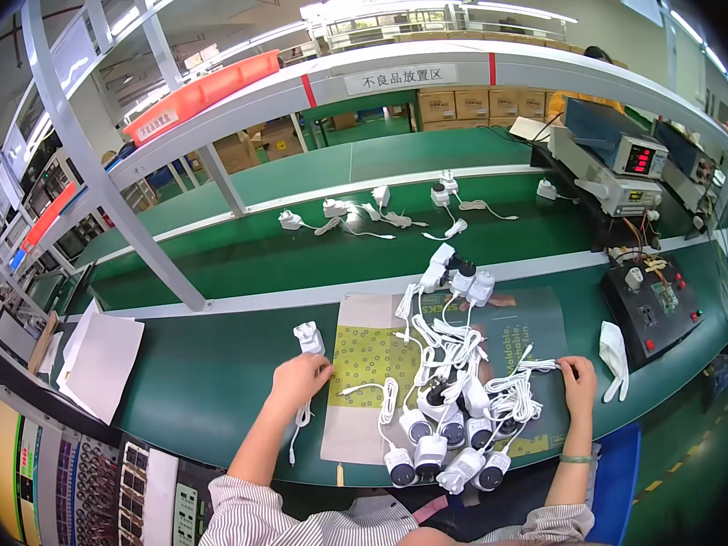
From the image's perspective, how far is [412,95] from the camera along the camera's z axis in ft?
7.428

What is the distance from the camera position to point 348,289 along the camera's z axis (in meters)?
0.643

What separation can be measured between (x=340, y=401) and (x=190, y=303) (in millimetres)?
529

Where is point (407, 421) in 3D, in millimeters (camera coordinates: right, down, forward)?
(74, 249, 417)

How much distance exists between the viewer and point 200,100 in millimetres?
370

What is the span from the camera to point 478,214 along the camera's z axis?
757 millimetres

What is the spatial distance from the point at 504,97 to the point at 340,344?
8.754 feet

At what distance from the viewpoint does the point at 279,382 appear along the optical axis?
427 mm

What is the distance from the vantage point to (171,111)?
0.350m

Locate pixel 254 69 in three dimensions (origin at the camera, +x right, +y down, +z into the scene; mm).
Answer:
(-242, -463, 470)

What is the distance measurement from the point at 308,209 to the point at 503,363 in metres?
0.720

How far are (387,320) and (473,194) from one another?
1.744 feet

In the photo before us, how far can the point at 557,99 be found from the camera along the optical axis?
0.952 meters

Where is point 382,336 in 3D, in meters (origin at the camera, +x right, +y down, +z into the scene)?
(0.038, 0.129, 0.565)

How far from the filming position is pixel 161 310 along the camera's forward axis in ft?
2.446

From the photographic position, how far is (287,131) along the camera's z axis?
8.810ft
